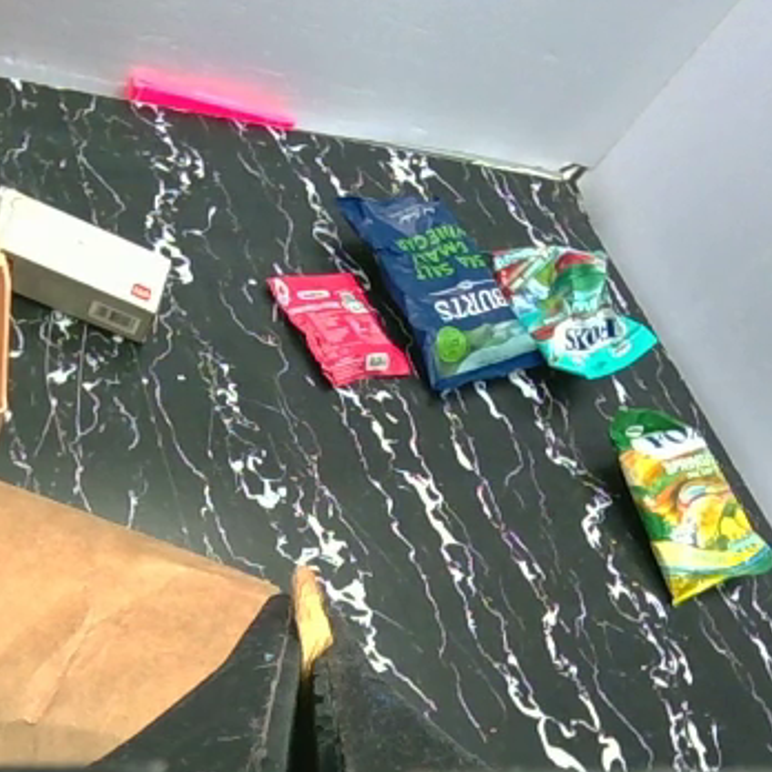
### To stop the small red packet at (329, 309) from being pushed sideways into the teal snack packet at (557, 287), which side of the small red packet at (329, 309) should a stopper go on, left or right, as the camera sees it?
Right.

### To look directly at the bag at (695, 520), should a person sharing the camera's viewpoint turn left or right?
Right.

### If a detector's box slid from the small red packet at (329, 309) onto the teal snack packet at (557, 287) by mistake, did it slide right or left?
Right.

